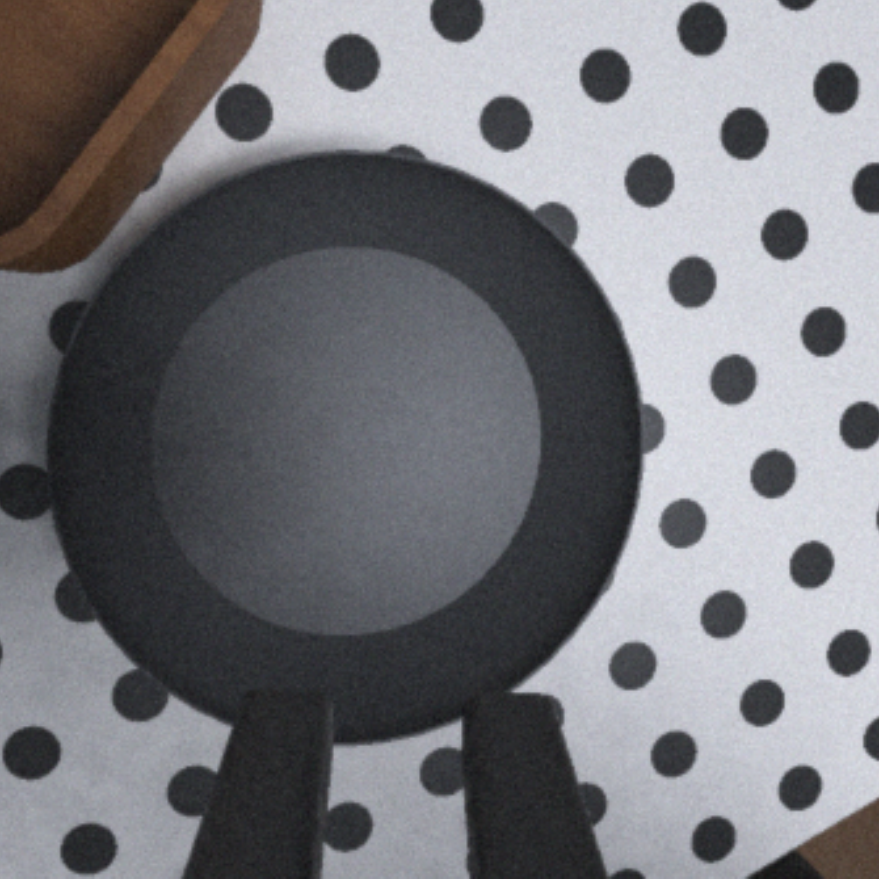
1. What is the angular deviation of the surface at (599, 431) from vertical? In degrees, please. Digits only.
52
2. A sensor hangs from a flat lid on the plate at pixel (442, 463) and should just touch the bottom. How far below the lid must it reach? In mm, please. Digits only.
20
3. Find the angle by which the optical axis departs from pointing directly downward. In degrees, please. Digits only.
16
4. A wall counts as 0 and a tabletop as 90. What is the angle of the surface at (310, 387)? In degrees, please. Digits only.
90
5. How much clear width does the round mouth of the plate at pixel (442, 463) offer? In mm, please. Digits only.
161
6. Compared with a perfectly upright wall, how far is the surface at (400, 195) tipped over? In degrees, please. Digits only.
52
